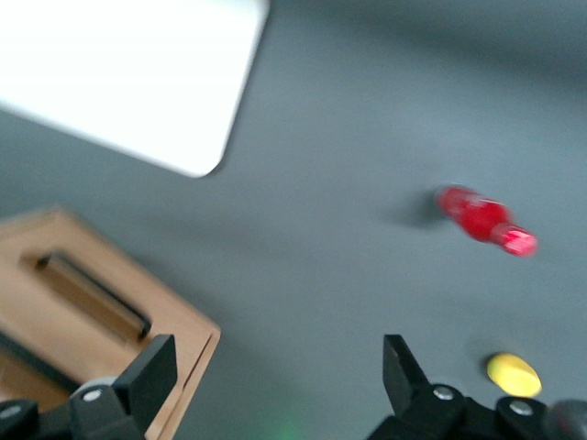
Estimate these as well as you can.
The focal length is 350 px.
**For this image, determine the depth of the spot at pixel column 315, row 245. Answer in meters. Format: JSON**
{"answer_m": 0.562}

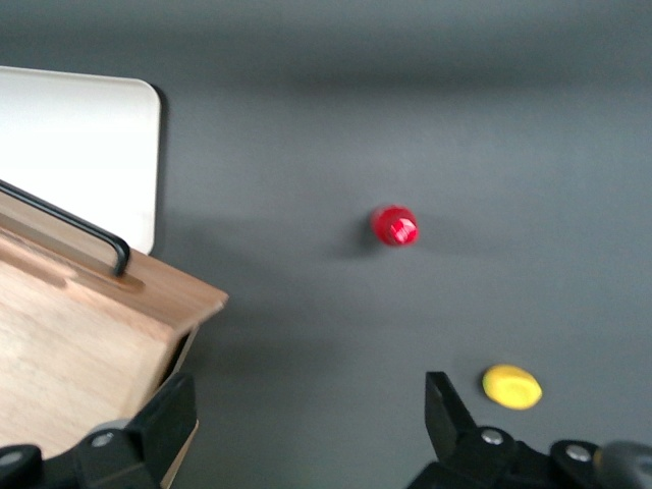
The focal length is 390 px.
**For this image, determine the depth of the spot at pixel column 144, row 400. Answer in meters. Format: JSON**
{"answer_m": 0.352}

